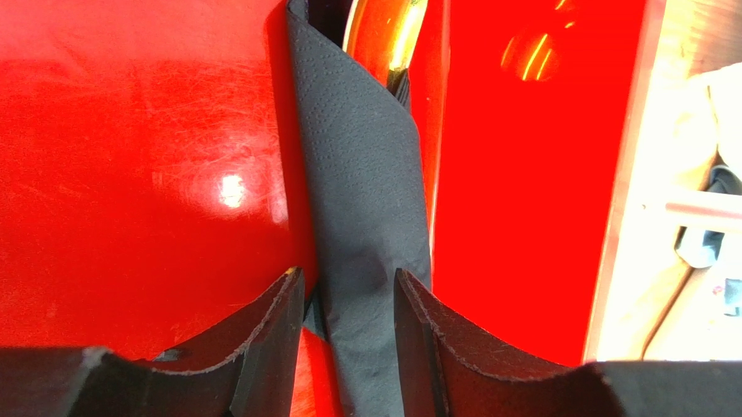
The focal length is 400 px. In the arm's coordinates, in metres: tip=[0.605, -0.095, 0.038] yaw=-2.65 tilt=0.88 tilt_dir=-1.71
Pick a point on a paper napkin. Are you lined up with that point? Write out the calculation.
Paper napkin: at (362, 186)
Going straight down, the gripper lands at: (336, 272)
Offset right in the picture ≈ 0.006 m
Offset up in the picture ≈ 0.033 m
Picture right, in the arm's axes = (cos(yaw), sin(yaw)) = (cos(-2.65), sin(-2.65)) = (-0.882, -0.472)
Picture up, in the arm's axes = (-sin(yaw), cos(yaw)) = (0.472, -0.882)
Move = offset right * picture right + offset up * picture up = 0.006 * (-0.882, -0.472) + 0.033 * (0.472, -0.882) = (0.010, -0.032) m
New position = tip + move = (0.605, -0.095) + (0.010, -0.032) = (0.615, -0.127) m
Distance to move = sqrt(0.010^2 + (-0.032)^2) = 0.034 m
Lined up (within 0.02 m)? 0.034 >= 0.02, so no
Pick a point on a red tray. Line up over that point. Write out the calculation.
Red tray: at (87, 186)
Going straight down, the gripper lands at: (336, 272)
Offset right in the picture ≈ -0.077 m
Offset up in the picture ≈ 0.036 m
Picture right, in the arm's axes = (cos(yaw), sin(yaw)) = (cos(-2.65), sin(-2.65)) = (-0.882, -0.472)
Picture up, in the arm's axes = (-sin(yaw), cos(yaw)) = (0.472, -0.882)
Move = offset right * picture right + offset up * picture up = -0.077 * (-0.882, -0.472) + 0.036 * (0.472, -0.882) = (0.085, 0.005) m
New position = tip + move = (0.605, -0.095) + (0.085, 0.005) = (0.690, -0.090) m
Distance to move = sqrt(0.085^2 + 0.005^2) = 0.085 m
Lined up to begin with (within 0.02 m)? 0.085 >= 0.02, so no
